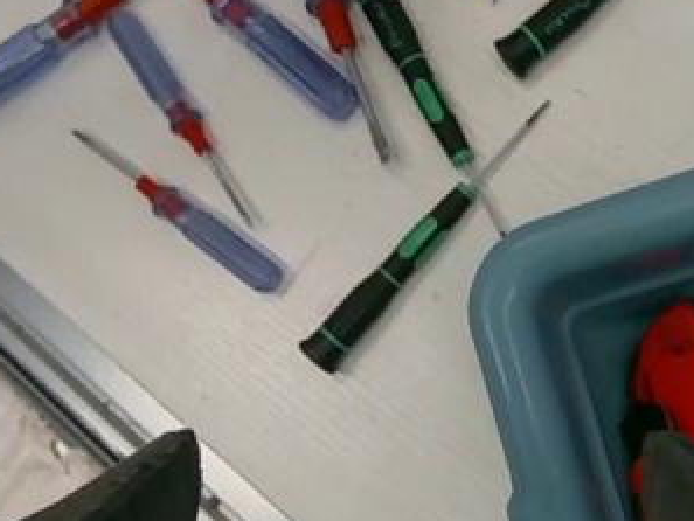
the spot at pixel 321,213 z-depth - 40.9 cm
the spot at pixel 337,323 or the spot at pixel 487,344 in front - The spot at pixel 487,344
closer to camera (the spot at pixel 31,403 vs the spot at pixel 685,148) - The spot at pixel 685,148
camera-to-spot at pixel 47,141 distance - 46.3 cm
